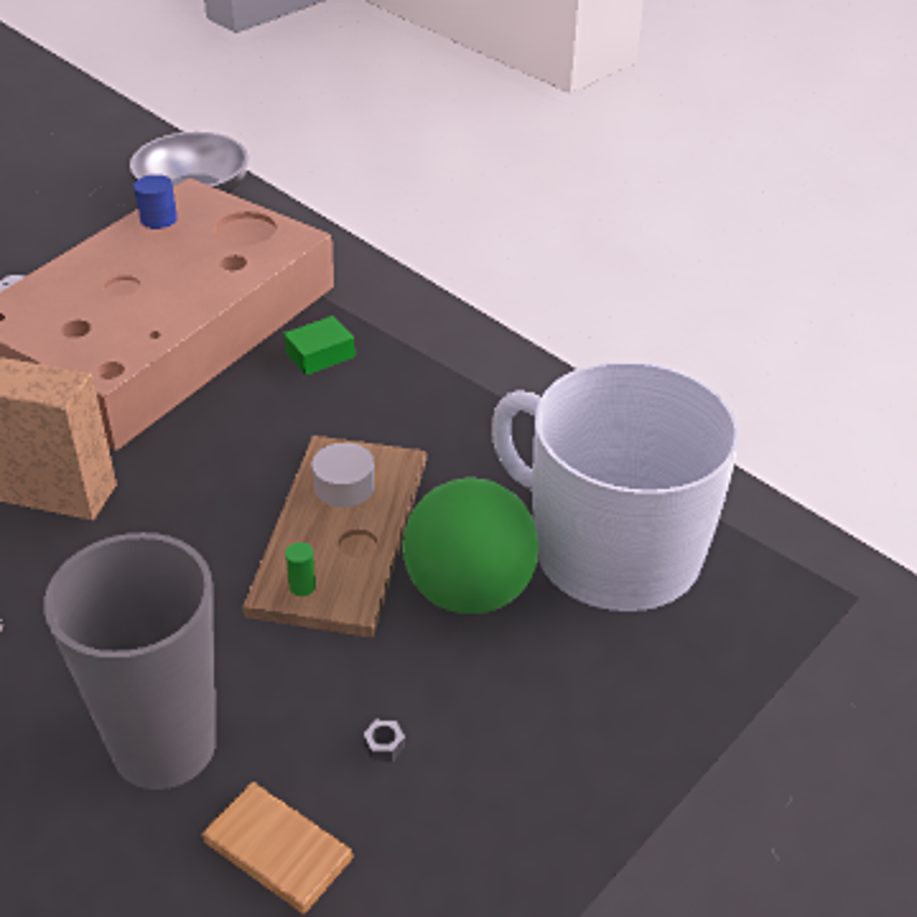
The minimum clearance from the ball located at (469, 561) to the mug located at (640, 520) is 5 millimetres.
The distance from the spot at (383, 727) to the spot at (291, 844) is 71 millimetres.
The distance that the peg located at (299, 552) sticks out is 25 millimetres.
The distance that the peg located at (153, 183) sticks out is 26 millimetres.
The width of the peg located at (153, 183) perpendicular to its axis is 24 millimetres.
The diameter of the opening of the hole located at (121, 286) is 22 millimetres.
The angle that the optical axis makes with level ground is 42°.
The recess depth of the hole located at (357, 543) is 4 millimetres.
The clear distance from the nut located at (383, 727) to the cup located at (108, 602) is 67 millimetres.
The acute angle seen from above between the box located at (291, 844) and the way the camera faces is 56°.
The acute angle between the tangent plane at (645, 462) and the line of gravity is 5°.
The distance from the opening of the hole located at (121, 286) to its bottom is 3 millimetres.
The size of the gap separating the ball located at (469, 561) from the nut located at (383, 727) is 63 millimetres.
